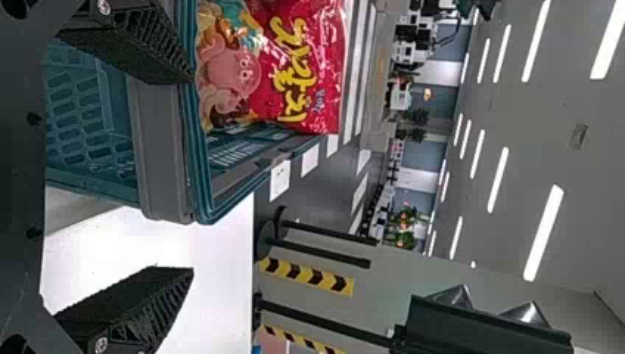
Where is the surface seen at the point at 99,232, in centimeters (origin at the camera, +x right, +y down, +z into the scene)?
(-21.1, 5.6, 31.4)

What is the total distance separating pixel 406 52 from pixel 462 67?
5588 millimetres

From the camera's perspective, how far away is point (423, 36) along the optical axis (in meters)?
8.631

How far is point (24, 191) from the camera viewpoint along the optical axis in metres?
0.111

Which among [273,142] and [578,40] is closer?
[273,142]

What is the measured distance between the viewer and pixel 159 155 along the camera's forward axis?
0.624ft

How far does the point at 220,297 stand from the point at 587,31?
15.886 ft

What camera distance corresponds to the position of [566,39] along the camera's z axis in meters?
4.088

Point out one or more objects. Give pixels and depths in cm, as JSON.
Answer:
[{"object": "crate wall", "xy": [165, 148], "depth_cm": 18.8}, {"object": "red bag", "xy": [280, 67], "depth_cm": 35.7}]

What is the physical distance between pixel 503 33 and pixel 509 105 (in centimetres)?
268.8

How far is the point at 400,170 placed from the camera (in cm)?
1444.6

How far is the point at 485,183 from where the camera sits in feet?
22.110

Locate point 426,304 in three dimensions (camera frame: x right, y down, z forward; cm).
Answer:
(58.1, 65.8, 162.1)

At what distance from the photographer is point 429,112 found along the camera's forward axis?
13349 millimetres

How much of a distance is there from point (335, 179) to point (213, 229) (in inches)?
177.39

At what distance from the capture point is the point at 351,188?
6.614 metres

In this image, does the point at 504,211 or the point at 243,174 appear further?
the point at 504,211

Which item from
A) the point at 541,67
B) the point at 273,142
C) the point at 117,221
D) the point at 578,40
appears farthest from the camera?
the point at 541,67
